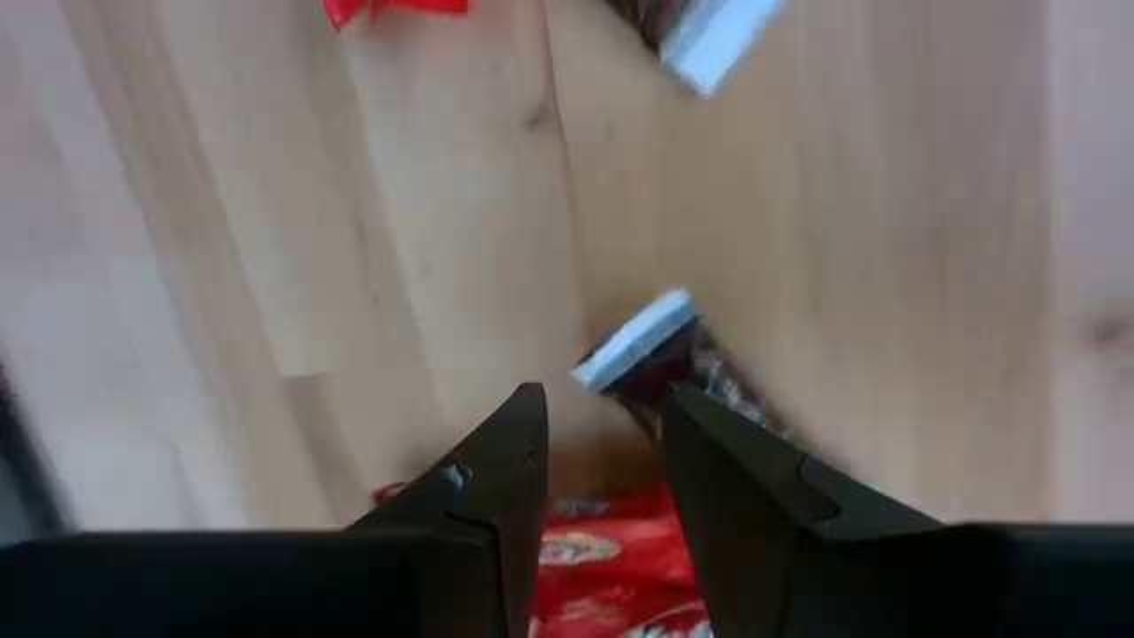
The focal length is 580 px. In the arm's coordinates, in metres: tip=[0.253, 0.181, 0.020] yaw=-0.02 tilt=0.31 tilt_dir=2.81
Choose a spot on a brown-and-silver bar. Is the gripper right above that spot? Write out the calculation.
Brown-and-silver bar: pixel (665, 355)
Going straight down, the gripper lands at: (635, 382)
Offset right in the picture ≈ 0.006 m
Offset up in the picture ≈ 0.006 m
Picture right, in the arm's axes = (cos(yaw), sin(yaw)) = (cos(-0.02), sin(-0.02)) = (1.000, -0.020)
Picture up, in the arm's axes = (-sin(yaw), cos(yaw)) = (0.020, 1.000)
Move = offset right * picture right + offset up * picture up = 0.006 * (1.000, -0.020) + 0.006 * (0.020, 1.000) = (0.006, 0.006) m
New position = tip + move = (0.253, 0.181) + (0.006, 0.006) = (0.259, 0.187) m
Distance to move = sqrt(0.006^2 + 0.006^2) = 0.008 m
Lined up (within 0.02 m)? 0.008 < 0.02, so yes
